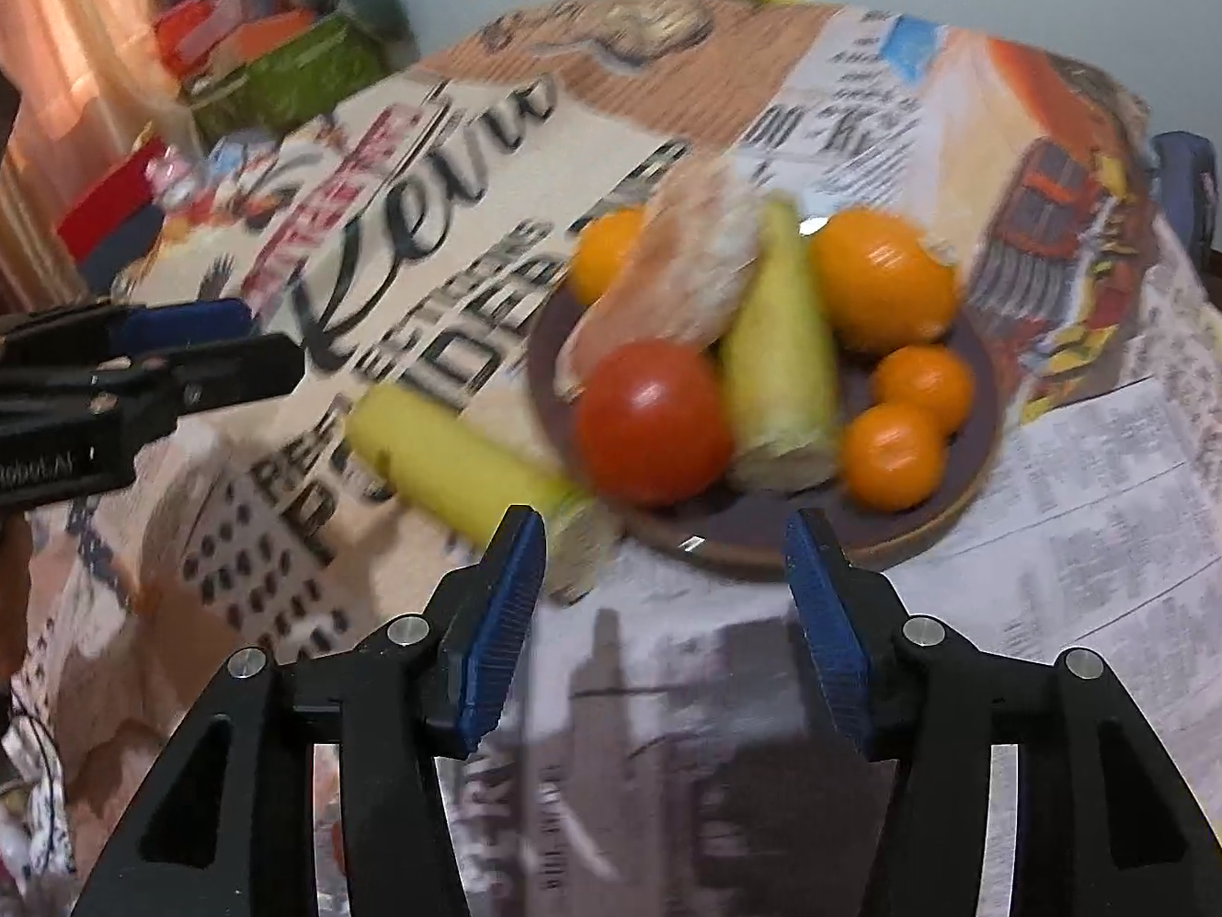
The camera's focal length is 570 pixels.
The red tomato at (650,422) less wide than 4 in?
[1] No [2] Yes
[2] Yes
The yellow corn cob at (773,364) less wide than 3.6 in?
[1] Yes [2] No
[1] Yes
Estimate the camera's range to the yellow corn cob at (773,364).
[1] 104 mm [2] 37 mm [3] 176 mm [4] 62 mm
[3] 176 mm
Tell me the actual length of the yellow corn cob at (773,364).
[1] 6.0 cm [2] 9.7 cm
[2] 9.7 cm
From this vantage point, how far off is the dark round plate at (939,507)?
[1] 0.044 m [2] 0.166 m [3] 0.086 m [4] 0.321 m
[2] 0.166 m
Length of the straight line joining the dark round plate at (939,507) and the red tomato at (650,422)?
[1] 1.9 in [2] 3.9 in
[2] 3.9 in
